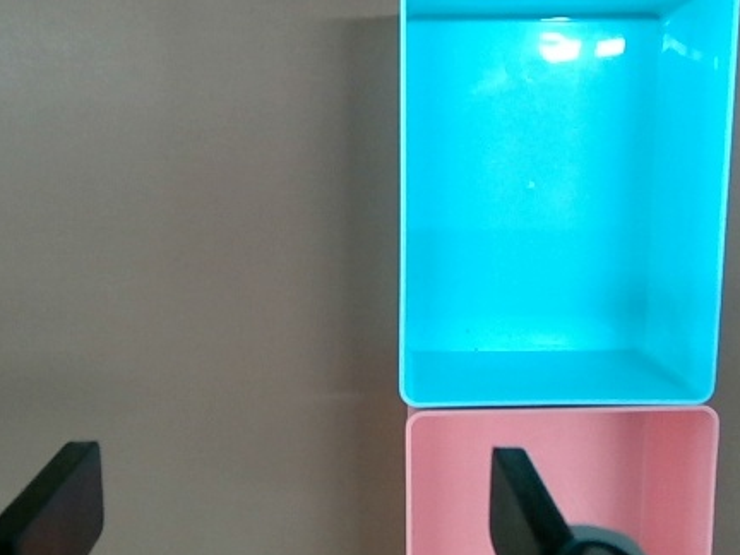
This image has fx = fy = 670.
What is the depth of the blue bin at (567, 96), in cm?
52.2
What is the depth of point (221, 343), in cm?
60.6
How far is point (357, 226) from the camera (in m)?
0.593
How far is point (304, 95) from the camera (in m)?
0.580
